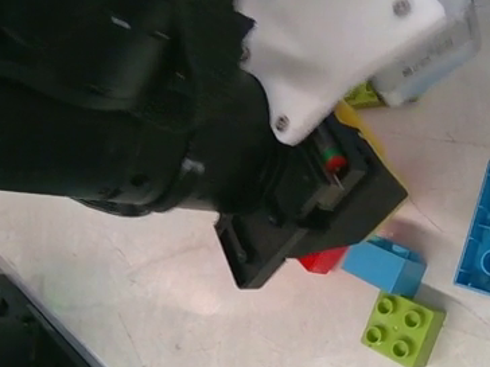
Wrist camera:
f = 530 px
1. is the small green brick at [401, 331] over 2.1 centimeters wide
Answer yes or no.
Yes.
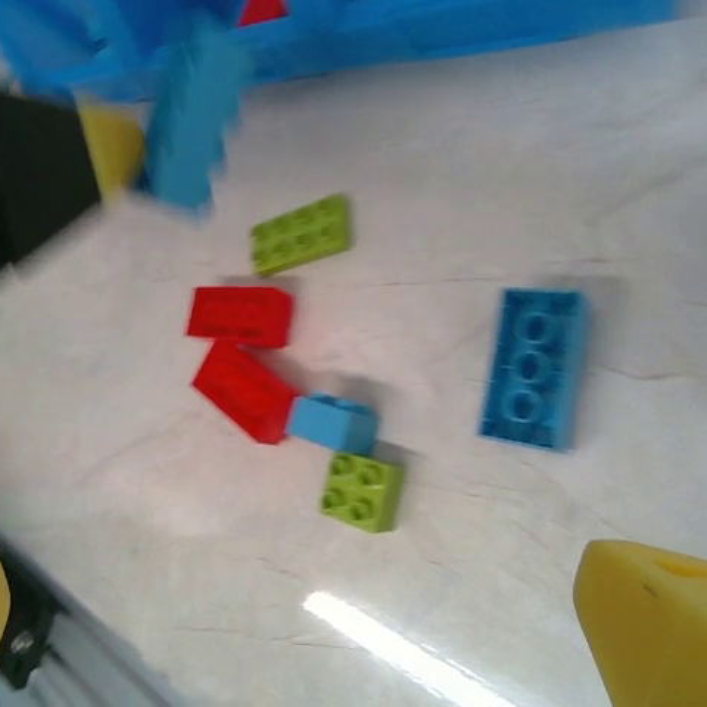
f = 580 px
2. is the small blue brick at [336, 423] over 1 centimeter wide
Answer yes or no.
Yes.
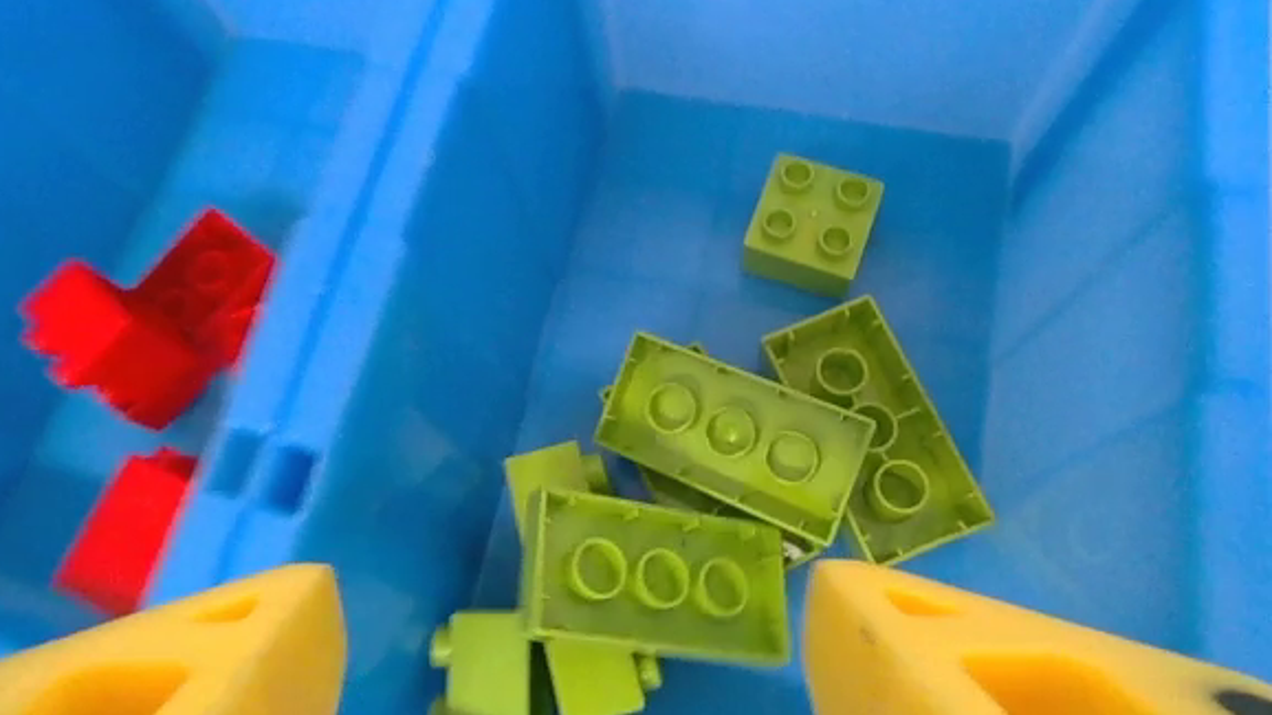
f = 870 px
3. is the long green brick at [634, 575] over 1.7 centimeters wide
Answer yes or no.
Yes.
